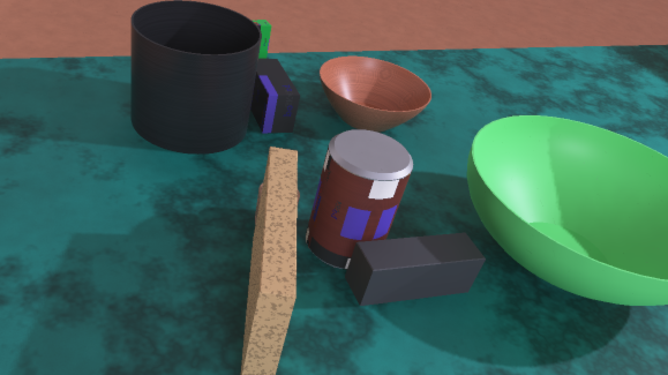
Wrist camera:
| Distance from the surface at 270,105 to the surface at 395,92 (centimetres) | 20 centimeters |
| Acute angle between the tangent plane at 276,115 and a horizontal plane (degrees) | 90 degrees |
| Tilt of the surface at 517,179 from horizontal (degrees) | 39 degrees |
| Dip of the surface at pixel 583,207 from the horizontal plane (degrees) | 33 degrees |
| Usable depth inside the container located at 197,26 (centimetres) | 11 centimeters |
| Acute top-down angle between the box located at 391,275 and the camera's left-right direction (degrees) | 22 degrees |
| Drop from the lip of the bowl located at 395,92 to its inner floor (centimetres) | 5 centimeters |
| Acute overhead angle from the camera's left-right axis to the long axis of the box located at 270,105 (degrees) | 69 degrees |
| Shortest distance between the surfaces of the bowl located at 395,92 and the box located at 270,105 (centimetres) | 4 centimeters |
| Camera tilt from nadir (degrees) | 56 degrees |
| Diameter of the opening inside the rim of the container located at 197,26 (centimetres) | 13 centimeters |
